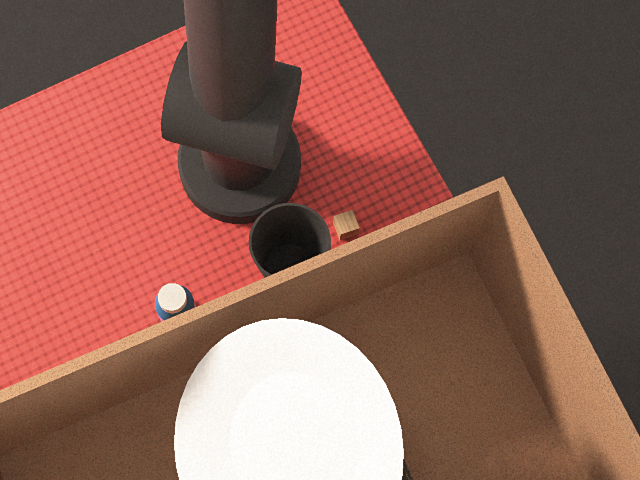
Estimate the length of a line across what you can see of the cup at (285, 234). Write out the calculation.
True size ≈ 8.5 cm
Endpoints: (250, 249), (322, 219)
Size in the image = √((322 - 250)² + (249 - 219)²) = 78 px
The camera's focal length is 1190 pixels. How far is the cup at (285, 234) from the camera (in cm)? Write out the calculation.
Distance from the camera = focal length × true size / size in the image = 1190 × 8.5 / 78 = 129.7 cm
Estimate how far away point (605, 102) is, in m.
2.410
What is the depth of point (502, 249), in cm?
124.7
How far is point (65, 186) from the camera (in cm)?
140.3
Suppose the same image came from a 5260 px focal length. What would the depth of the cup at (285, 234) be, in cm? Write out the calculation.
Distance from the camera = focal length × true size / size in the image = 5260 × 8.5 / 78 = 573.2 cm
